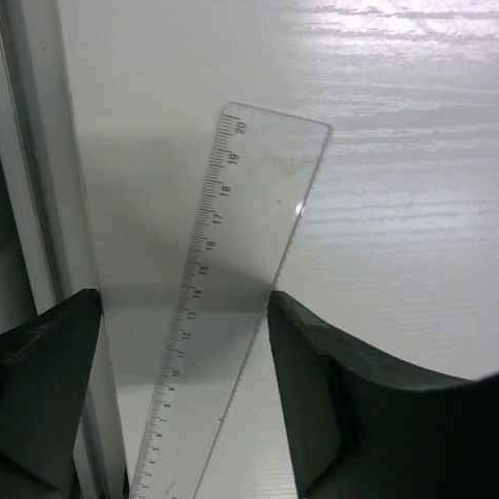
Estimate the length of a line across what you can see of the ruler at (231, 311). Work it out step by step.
True span ≈ 3.4 cm
Edge pixels: (176, 298), (261, 319)
Apparent span = √((261 − 176)² + (319 − 298)²) = 88 px
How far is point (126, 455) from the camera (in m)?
0.194
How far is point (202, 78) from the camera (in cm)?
11.3
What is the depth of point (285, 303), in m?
0.129
